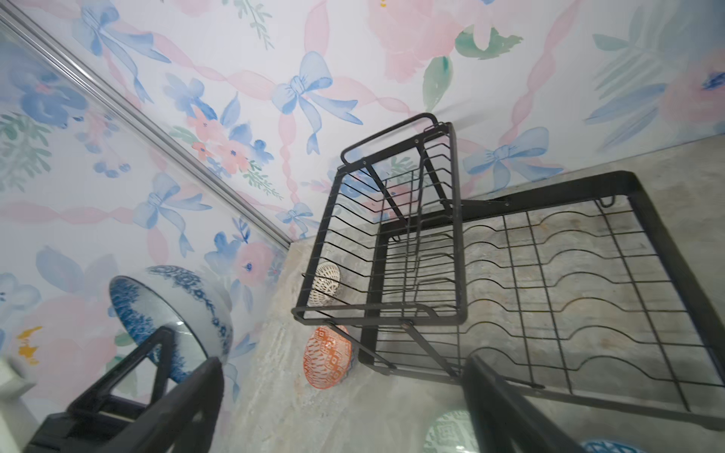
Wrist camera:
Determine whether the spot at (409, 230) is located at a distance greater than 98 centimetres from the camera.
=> no
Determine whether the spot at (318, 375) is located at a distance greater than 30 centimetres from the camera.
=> yes
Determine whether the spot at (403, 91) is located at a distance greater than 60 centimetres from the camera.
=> no
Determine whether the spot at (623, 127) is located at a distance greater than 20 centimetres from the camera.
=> yes
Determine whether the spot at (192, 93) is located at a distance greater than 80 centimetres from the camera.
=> no
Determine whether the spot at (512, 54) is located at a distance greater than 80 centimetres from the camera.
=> no
